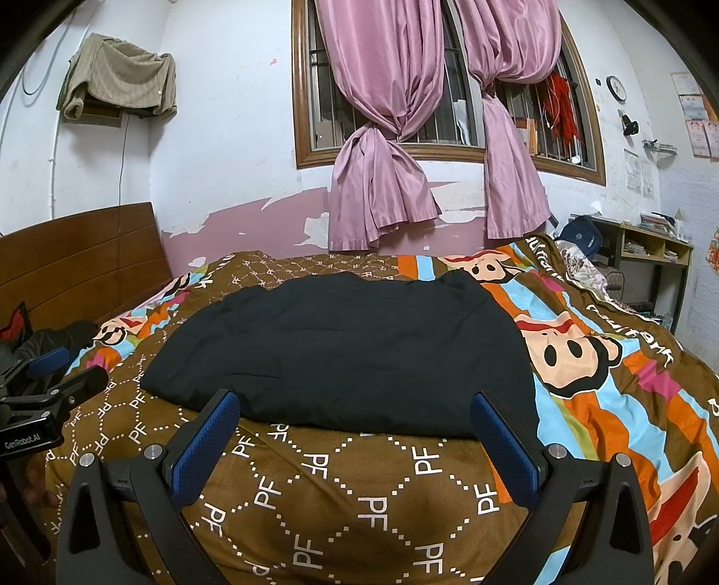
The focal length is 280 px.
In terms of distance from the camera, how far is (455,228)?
3.930ft

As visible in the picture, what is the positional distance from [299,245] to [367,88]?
2.707 feet

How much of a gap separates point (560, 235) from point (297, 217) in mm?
1299

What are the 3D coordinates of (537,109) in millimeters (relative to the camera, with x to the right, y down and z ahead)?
(995, -1116, 940)

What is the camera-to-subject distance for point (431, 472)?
0.225 metres

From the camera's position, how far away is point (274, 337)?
1.013 ft

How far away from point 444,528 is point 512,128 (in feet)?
4.873

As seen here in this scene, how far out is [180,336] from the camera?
37.6cm

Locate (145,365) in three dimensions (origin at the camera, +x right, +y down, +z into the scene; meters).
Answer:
(-0.396, 0.097, 0.404)

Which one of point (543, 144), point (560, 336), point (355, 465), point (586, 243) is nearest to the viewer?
point (355, 465)

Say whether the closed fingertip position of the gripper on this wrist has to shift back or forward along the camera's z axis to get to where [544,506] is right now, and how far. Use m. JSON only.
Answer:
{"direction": "back", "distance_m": 0.088}

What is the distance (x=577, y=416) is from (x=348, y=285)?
0.431 metres

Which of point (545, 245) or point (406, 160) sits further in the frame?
point (406, 160)

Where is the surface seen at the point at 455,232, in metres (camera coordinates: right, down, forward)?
(0.474, -0.381, 1.206)

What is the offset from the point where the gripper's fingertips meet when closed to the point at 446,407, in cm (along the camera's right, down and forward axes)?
(8.6, 5.4, 11.5)

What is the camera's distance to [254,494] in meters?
0.217

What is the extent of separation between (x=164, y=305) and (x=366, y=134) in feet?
3.554

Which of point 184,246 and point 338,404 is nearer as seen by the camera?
point 338,404

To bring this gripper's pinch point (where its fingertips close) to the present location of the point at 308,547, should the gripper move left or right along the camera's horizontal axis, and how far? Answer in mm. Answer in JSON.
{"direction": "left", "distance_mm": 41}

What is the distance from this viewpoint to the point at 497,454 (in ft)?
0.253

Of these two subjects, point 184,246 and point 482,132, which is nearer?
point 482,132

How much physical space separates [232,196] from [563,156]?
5.919 ft

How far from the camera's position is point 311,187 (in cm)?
116.7

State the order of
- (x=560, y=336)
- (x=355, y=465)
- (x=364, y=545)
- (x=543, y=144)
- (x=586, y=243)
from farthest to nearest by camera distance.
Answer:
1. (x=543, y=144)
2. (x=586, y=243)
3. (x=560, y=336)
4. (x=355, y=465)
5. (x=364, y=545)

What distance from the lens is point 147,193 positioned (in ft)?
3.681

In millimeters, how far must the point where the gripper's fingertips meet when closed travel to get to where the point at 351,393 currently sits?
139

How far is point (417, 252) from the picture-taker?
1.255 meters
